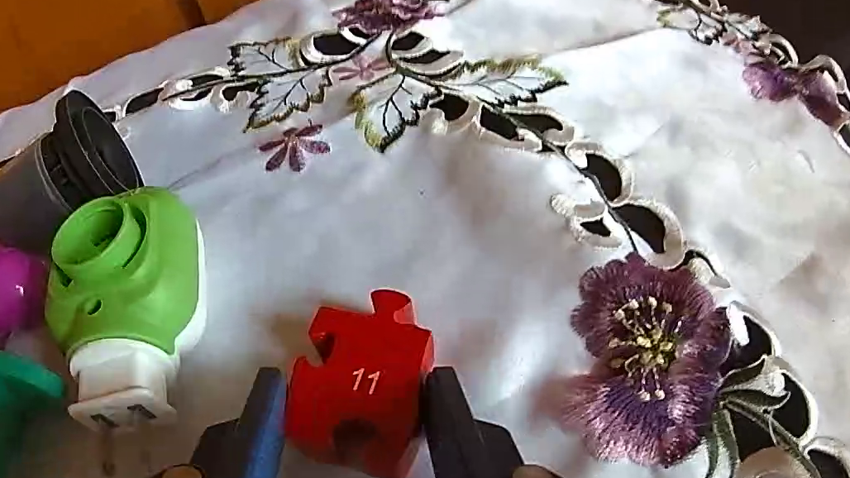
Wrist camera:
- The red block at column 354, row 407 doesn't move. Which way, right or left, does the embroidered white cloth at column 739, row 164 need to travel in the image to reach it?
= left
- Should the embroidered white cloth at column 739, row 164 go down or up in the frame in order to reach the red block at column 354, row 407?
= down
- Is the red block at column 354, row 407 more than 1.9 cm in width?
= yes
